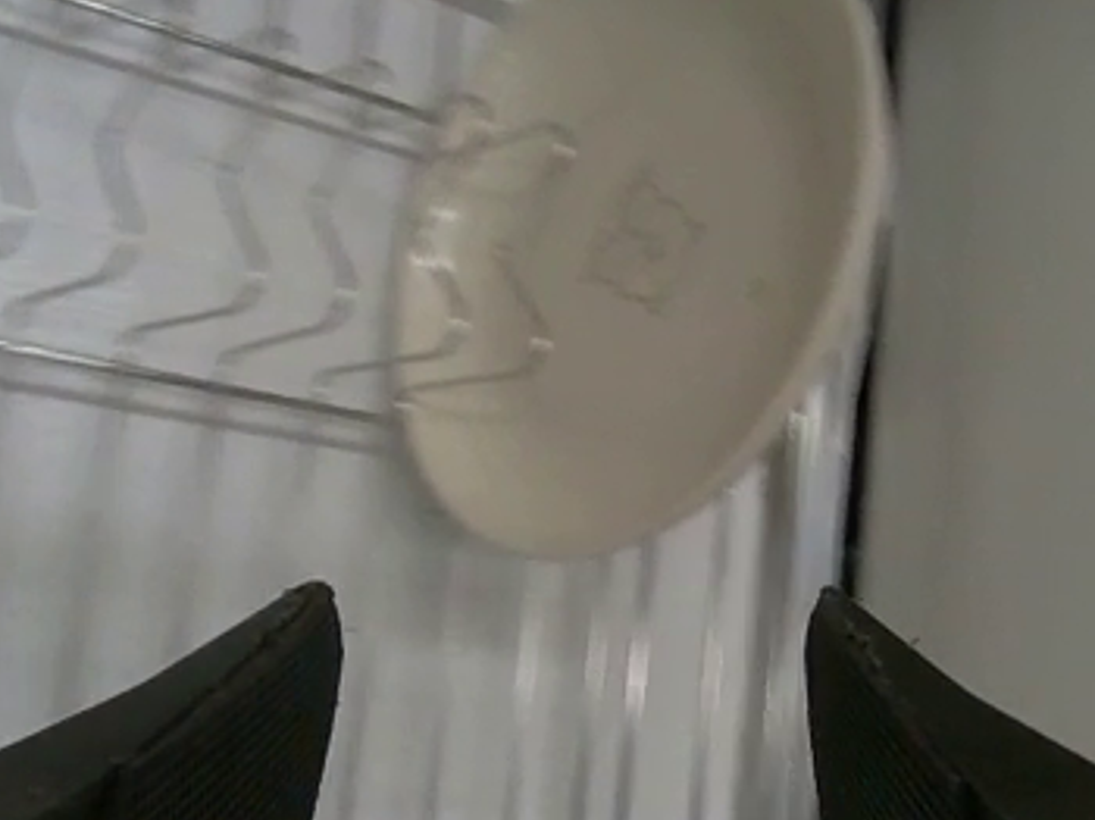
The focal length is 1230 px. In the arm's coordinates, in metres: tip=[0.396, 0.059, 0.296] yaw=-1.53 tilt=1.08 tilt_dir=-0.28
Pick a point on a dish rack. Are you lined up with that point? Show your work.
Dish rack: pixel (51, 29)
Where the gripper would land if it went straight down: (154, 604)
Error right in the picture ≈ -0.042 m
Error up in the picture ≈ 0.178 m
Picture right, in the arm's axes = (cos(yaw), sin(yaw)) = (cos(-1.53), sin(-1.53)) = (0.041, -0.999)
Picture up, in the arm's axes = (-sin(yaw), cos(yaw)) = (0.999, 0.041)
Move = error right × picture right + error up × picture up = -0.042 × (0.041, -0.999) + 0.178 × (0.999, 0.041) = (0.176, 0.049) m
New position = tip + move = (0.396, 0.059) + (0.176, 0.049) = (0.572, 0.108) m
Distance to move = √(0.176² + 0.049²) = 0.183 m
Lined up (within 0.02 m)? 0.183 ≥ 0.02, so no
